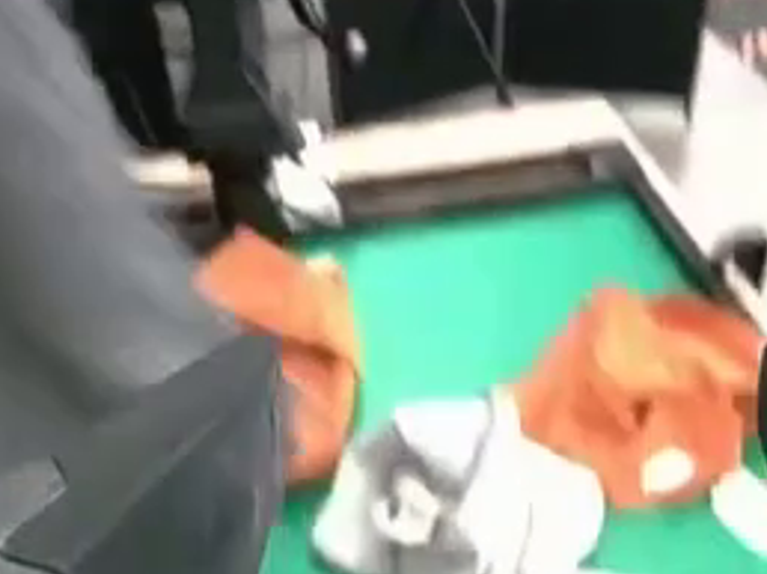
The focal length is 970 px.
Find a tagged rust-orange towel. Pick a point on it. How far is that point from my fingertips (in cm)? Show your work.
Where the fingertips would meet: pixel (532, 373), depth ≈ 10.9 cm
Tagged rust-orange towel: pixel (634, 397), depth ≈ 64.7 cm
Forward = object depth - fingertip depth = 64.7 - 10.9 = 53.8 cm
Right of the fingertips ≈ 12.0 cm
Down from the fingertips ≈ 10.7 cm
Total distance = √(forward² + right² + down²) = √(53.8² + 12.0² + 10.7²) = 56.2 cm
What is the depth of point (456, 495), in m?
0.570
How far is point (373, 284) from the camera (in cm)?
83.4
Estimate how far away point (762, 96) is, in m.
2.897
